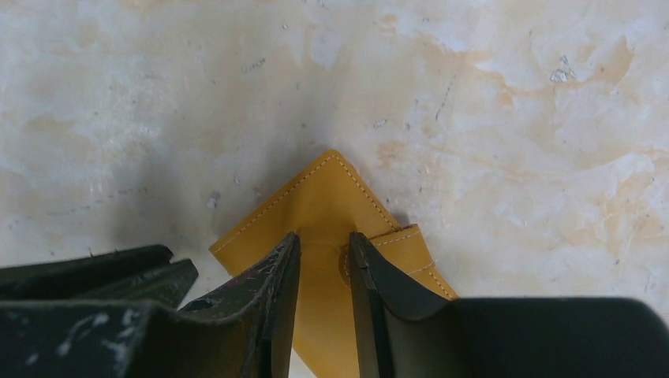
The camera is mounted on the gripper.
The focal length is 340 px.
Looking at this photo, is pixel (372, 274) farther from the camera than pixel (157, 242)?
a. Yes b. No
b. No
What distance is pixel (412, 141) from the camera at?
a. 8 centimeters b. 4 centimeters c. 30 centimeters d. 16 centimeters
d. 16 centimeters
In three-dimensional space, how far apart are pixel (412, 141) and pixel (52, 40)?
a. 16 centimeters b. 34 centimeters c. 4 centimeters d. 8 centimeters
a. 16 centimeters
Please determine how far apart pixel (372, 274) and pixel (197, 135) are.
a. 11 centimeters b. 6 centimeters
a. 11 centimeters
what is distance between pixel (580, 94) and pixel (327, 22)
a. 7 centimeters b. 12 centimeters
b. 12 centimeters
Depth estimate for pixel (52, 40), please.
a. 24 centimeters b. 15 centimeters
b. 15 centimeters
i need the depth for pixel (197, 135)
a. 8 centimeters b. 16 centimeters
b. 16 centimeters
